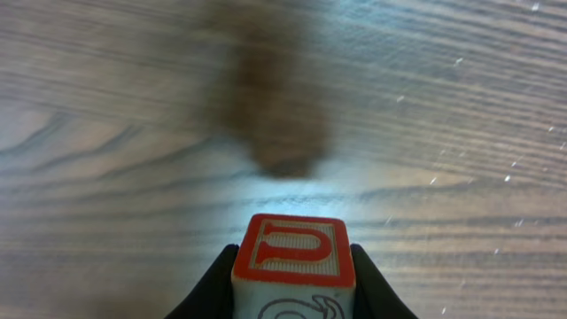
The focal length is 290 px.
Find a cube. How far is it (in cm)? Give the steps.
Pixel: (294, 280)
Edge pixels: (234, 266), (353, 266)
Apparent size = 353 - 234 = 119 px
True size ≈ 3.1 cm
Distance = focal length * true size / apparent size = 290 * 3.1 / 119 = 7.6 cm
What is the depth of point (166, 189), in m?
0.131
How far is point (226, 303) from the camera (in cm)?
7.1
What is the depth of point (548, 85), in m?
0.111
